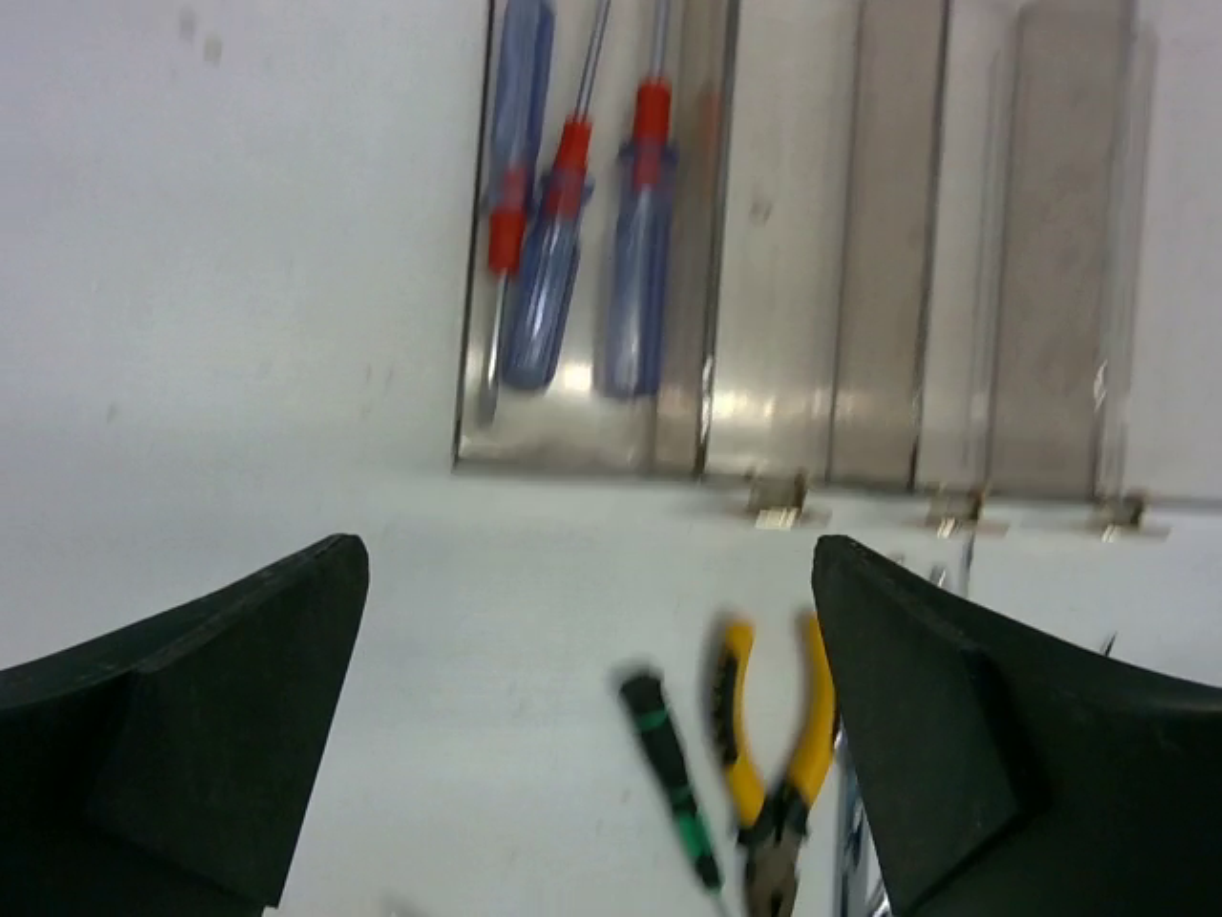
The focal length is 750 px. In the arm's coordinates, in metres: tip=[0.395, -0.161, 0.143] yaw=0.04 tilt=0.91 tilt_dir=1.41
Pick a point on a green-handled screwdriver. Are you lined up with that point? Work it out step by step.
Green-handled screwdriver: pixel (642, 696)
Spot straight below the gripper: (516, 514)
Gap right in the image ≈ 0.047 m
Gap up in the image ≈ -0.070 m
Image right, in the arm's axes = (cos(yaw), sin(yaw)) = (cos(0.04), sin(0.04)) = (0.999, 0.040)
Image up, in the arm's axes = (-sin(yaw), cos(yaw)) = (-0.040, 0.999)
Move = gap right × image right + gap up × image up = 0.047 × (0.999, 0.040) + (-0.070) × (-0.040, 0.999) = (0.050, -0.068) m
Goal = tip + move = (0.395, -0.161) + (0.050, -0.068) = (0.445, -0.229) m
Length of the move = √(0.050² + (-0.068)²) = 0.084 m
Lined up (within 0.02 m)? 0.084 ≥ 0.02, so no
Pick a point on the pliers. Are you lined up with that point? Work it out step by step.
Pliers: pixel (774, 816)
Spot straight below the gripper: (516, 514)
Gap right in the image ≈ 0.102 m
Gap up in the image ≈ -0.124 m
Image right, in the arm's axes = (cos(yaw), sin(yaw)) = (cos(0.04), sin(0.04)) = (0.999, 0.040)
Image up, in the arm's axes = (-sin(yaw), cos(yaw)) = (-0.040, 0.999)
Move = gap right × image right + gap up × image up = 0.102 × (0.999, 0.040) + (-0.124) × (-0.040, 0.999) = (0.107, -0.120) m
Goal = tip + move = (0.395, -0.161) + (0.107, -0.120) = (0.502, -0.281) m
Length of the move = √(0.107² + (-0.120)²) = 0.161 m
Lined up (within 0.02 m)? 0.161 ≥ 0.02, so no
